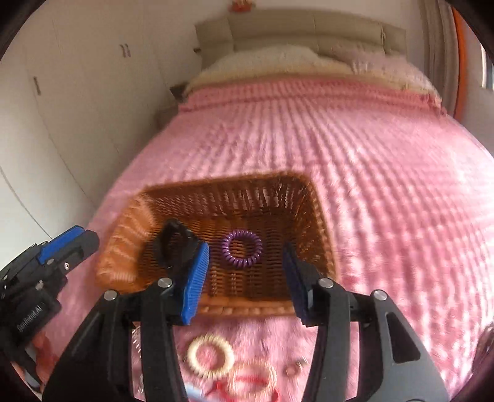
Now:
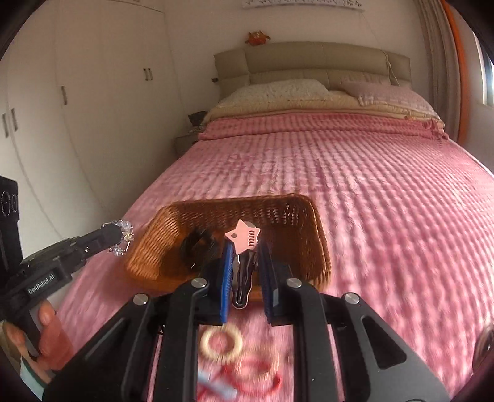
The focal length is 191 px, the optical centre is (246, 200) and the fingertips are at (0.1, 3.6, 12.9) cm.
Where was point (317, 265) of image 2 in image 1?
[319, 258]
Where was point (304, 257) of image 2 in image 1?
[301, 249]
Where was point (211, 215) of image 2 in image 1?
[190, 200]
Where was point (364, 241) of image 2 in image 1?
[370, 227]
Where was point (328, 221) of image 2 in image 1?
[328, 202]
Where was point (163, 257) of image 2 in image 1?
[139, 253]
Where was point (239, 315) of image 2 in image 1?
[227, 324]
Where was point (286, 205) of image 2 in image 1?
[278, 185]
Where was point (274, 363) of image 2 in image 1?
[271, 377]
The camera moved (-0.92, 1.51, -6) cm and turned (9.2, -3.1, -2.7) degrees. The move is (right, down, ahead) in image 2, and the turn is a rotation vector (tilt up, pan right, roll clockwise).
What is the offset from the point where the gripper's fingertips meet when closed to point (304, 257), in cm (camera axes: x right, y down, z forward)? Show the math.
Same point in image 1: (301, 249)
Lens distortion: small
Without the rotation = (301, 249) rotated by (-9.2, 3.1, 2.7) degrees = (313, 288)
Parallax in y = 288 - 257 = 31 px
Pixels from centre = 288 - 200 = 88 px
Depth = (focal length * move down - pixels from centre * move ahead) / parallax = (191 * 1.51 - 88 * (-6)) / 31 = (288.41 - (-528)) / 31 = 816.41 / 31 = 26.3 cm
Right of the camera ~ 8.6 cm
Down from the camera ~ 8.2 cm
Offset = (right, down, depth) - fingertips = (8.6, 8.2, 26.3) - (0.1, 3.6, 12.9) = (8.5, 4.6, 13.4) cm
Would closing now pinch that exact spot? no
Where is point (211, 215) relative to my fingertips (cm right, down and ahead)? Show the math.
Same point in image 1: (190, 200)
Lens distortion: small
Without the rotation = (190, 200) rotated by (-9.2, 3.1, 2.7) degrees = (200, 228)
Parallax in y = 228 - 215 = 13 px
Pixels from centre = 228 - 200 = 28 px
Depth = (focal length * move down - pixels from centre * move ahead) / parallax = (191 * 1.51 - 28 * (-6)) / 13 = (288.41 - (-168)) / 13 = 456.41 / 13 = 35.1 cm
Right of the camera = (x - centre x) * depth / focal length = (211 - 246) * 35.1 / 191 = -6.4 cm
Down from the camera = (y - centre y) * depth / focal length = (215 - 200) * 35.1 / 191 = 2.8 cm
Offset = (right, down, depth) - fingertips = (-6.4, 2.8, 35.1) - (0.1, 3.6, 12.9) = (-6.5, -0.8, 22.2) cm
Would closing now pinch that exact spot? no
